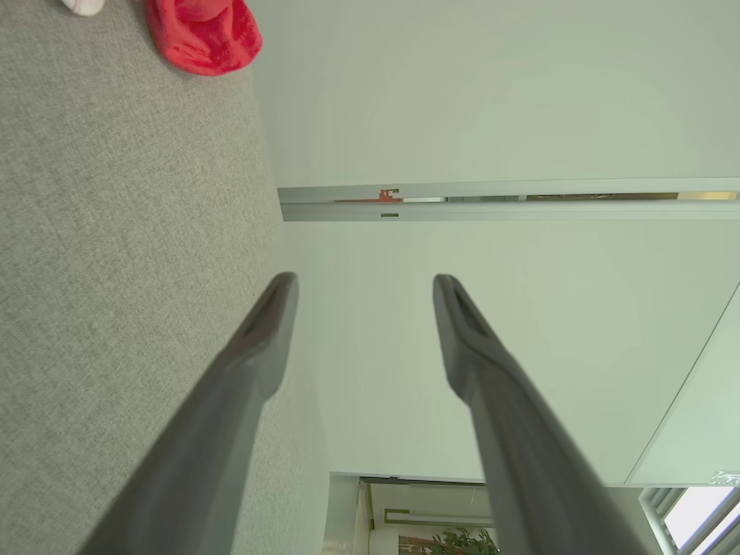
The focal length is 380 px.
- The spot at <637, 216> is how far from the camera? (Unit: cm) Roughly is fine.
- It's about 72 centimetres away.
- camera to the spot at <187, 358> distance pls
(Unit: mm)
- Looks like 229 millimetres.
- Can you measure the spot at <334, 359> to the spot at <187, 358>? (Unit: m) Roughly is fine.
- It's about 0.79 metres.
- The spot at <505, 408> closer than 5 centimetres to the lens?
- No.
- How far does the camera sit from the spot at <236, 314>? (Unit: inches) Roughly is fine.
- 12 inches, roughly.
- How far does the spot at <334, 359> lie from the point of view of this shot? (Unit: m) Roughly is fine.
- Close to 1.00 metres.
